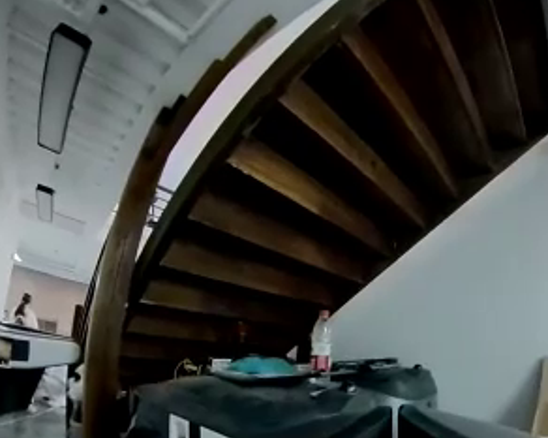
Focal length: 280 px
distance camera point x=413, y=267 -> It's roughly 156 cm from the lens.
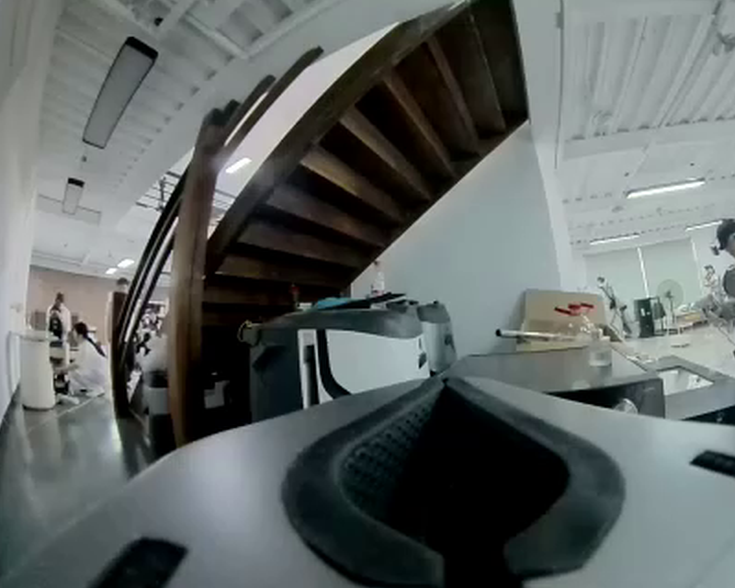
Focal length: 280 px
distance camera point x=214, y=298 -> It's roughly 179 cm from the lens.
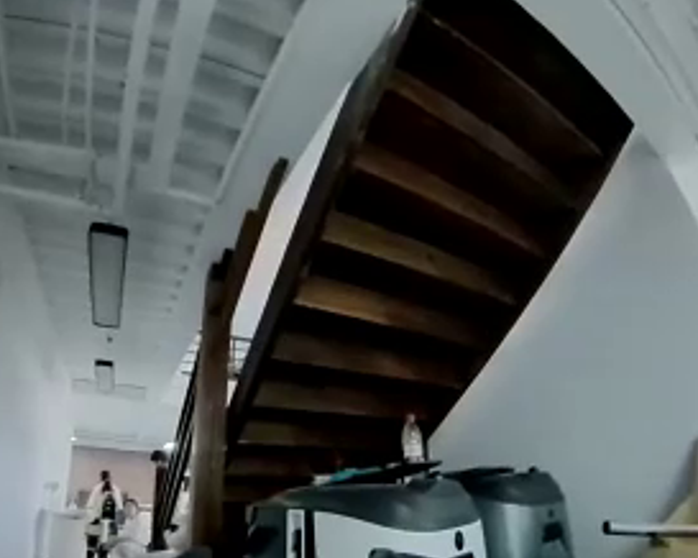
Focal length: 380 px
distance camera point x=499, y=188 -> It's roughly 169 cm from the lens.
